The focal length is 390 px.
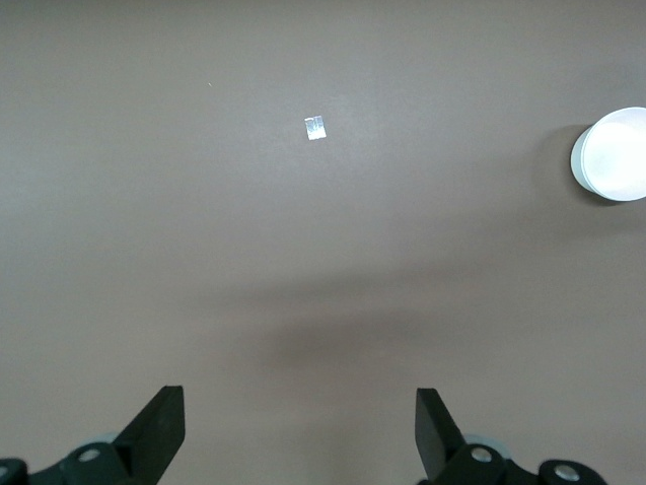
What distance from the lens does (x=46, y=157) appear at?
1.904ft

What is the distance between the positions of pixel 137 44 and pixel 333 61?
0.913 feet

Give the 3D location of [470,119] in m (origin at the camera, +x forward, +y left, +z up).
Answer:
(0.550, -0.207, 0.173)

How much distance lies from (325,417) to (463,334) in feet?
0.82

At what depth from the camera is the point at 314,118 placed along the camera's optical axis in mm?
559

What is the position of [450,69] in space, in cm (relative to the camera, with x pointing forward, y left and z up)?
(54.4, -17.7, 24.0)

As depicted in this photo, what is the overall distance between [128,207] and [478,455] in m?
0.59

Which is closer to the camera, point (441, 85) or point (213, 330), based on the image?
point (441, 85)

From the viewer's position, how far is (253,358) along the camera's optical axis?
603mm

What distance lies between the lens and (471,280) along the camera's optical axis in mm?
575

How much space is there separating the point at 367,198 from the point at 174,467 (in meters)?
0.53

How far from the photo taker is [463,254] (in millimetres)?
572

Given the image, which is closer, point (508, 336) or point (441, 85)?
point (441, 85)

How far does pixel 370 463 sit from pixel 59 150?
67.2 centimetres

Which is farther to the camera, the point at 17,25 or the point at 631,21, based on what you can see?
the point at 17,25

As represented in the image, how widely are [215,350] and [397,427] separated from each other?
0.31 m

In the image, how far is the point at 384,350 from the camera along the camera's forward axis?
592 mm

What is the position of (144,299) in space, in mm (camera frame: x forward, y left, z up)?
(599, 272, -88)

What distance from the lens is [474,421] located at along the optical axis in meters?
0.60

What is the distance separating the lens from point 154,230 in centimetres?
58.6

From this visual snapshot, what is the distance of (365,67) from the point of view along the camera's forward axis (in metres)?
0.55
